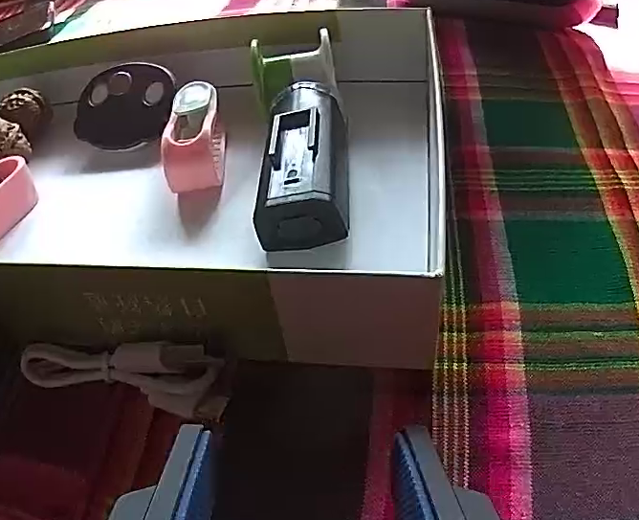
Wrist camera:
The spot at column 361, row 221 is how far from the camera (m)?
0.185 m
Pick the farther one: the spot at column 460, row 427 or the spot at column 273, row 204.
the spot at column 273, row 204
So which is further, the spot at column 540, row 195 or the spot at column 172, row 94?
the spot at column 172, row 94
The spot at column 359, row 151 is how far from the camera (m)?
0.211 m
How far away does the spot at column 345, row 507 sit from the point where this was shot (m)?
0.125 m
In the actual world, the spot at column 345, row 507 is how far from the spot at column 540, row 195 (m)?
0.122 m
